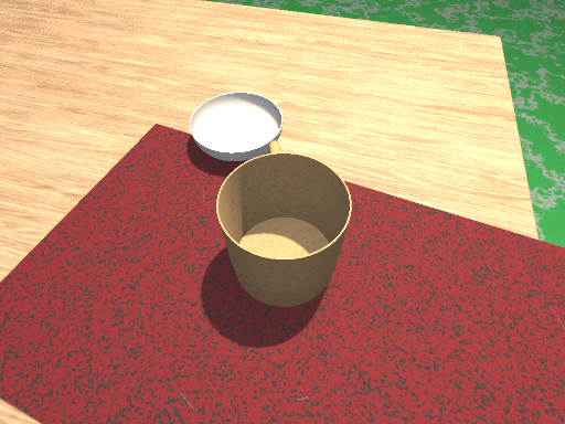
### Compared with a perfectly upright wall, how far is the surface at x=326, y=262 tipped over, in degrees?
about 1 deg

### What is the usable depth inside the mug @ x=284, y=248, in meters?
about 0.083 m

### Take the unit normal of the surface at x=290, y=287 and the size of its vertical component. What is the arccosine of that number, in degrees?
about 89 deg

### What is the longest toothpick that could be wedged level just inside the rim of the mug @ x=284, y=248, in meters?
about 0.092 m

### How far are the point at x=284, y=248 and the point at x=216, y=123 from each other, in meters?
about 0.189 m

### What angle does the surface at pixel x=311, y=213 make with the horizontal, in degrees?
about 88 deg

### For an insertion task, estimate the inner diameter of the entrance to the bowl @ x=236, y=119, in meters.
about 0.100 m

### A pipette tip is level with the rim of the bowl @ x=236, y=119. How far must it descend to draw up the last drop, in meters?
about 0.029 m

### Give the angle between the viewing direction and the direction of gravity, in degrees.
about 36 deg

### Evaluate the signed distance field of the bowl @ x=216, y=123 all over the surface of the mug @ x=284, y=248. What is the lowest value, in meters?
about 0.030 m

